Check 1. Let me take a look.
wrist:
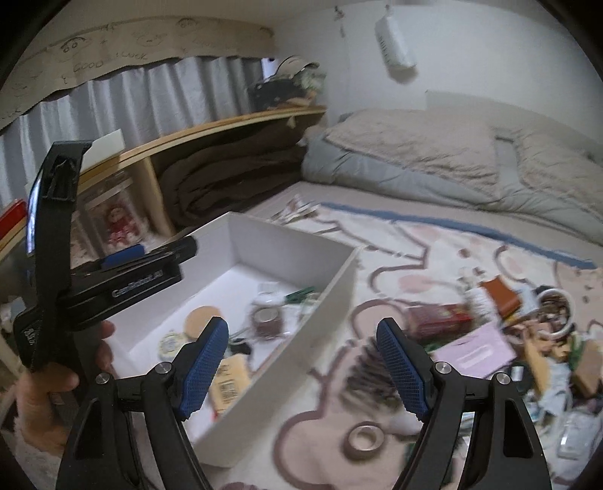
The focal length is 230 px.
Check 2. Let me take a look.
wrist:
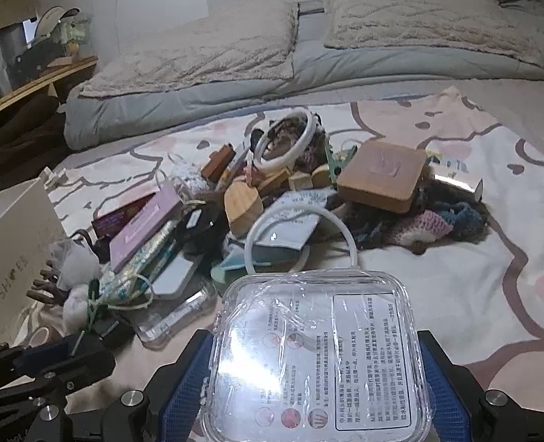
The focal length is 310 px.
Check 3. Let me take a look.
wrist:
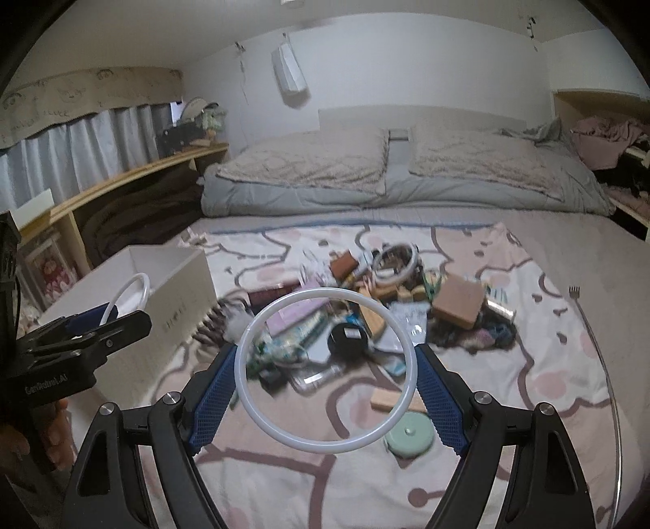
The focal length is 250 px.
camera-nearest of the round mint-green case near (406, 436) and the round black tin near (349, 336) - The round mint-green case.
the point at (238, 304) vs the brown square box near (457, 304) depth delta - 7.0 cm.
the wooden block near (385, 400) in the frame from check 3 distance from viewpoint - 23.8 cm.
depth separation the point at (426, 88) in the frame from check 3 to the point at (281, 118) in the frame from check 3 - 22.5 cm.
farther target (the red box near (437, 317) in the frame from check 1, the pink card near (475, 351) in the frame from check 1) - The red box.
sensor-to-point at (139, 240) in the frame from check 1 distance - 56.2 cm.
